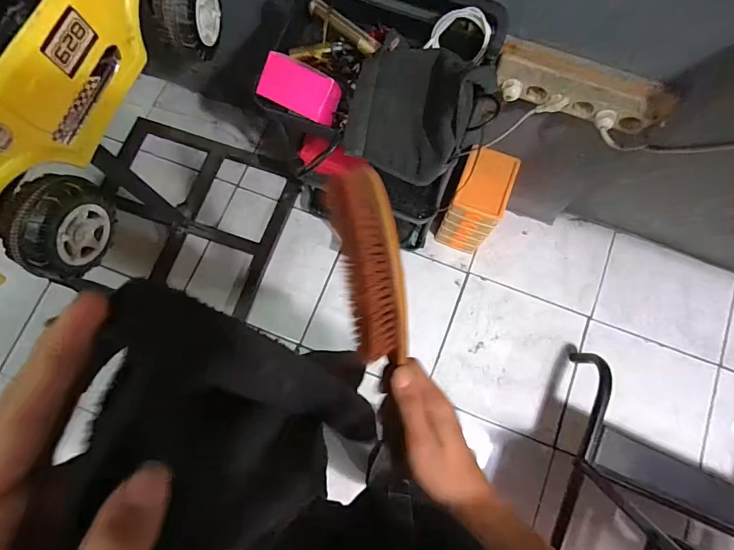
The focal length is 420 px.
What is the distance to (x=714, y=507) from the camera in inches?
43.98

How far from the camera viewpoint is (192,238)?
1317 millimetres

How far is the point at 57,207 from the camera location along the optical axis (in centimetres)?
58.0

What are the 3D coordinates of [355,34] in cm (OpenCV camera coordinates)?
(-2.0, -41.5, 72.8)

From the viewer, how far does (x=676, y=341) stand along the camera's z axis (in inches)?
48.64

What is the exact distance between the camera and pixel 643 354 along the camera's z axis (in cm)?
124.9

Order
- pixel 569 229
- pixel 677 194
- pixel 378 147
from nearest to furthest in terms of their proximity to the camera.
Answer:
pixel 378 147 < pixel 677 194 < pixel 569 229

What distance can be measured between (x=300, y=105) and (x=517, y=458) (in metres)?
1.071

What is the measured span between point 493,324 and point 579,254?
355 millimetres

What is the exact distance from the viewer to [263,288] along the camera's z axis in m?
1.287

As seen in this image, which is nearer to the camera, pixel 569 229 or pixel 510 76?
pixel 510 76

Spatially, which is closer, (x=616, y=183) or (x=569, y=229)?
(x=616, y=183)

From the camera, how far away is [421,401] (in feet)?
1.099

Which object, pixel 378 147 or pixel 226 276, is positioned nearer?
pixel 378 147

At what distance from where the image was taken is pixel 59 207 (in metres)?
0.583

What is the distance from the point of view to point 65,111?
59.2 cm

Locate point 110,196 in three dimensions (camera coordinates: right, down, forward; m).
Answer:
(-0.787, -0.241, 1.305)

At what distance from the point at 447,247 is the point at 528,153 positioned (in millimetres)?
377

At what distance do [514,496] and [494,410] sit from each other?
237mm

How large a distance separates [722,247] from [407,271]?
0.899 metres

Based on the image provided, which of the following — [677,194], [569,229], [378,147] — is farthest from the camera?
[569,229]

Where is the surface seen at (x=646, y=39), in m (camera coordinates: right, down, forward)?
(0.453, -0.381, 0.677)

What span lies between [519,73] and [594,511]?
1.140m
